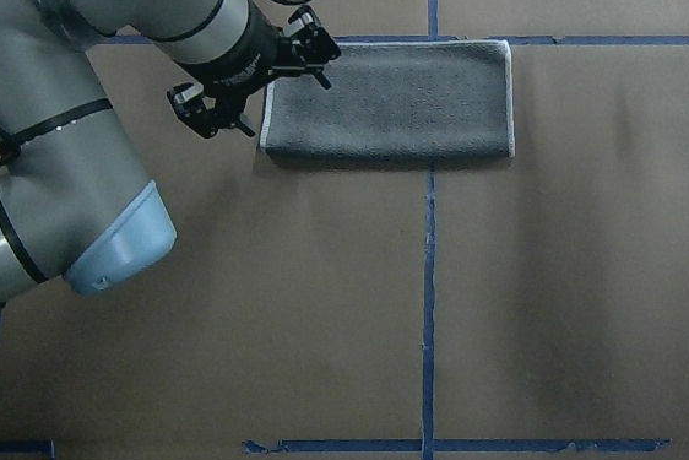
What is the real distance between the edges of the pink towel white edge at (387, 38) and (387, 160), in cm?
13.4
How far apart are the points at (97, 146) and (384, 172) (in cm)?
34.3
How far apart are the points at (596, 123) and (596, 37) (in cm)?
9.7
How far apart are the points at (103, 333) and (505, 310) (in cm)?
37.2
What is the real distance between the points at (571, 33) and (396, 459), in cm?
45.3
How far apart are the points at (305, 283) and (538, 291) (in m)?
0.219
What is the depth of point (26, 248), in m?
0.530
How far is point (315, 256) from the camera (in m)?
0.816
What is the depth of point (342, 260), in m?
0.814
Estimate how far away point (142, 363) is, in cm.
78.1
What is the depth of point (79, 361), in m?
0.780
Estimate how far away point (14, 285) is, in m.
0.538
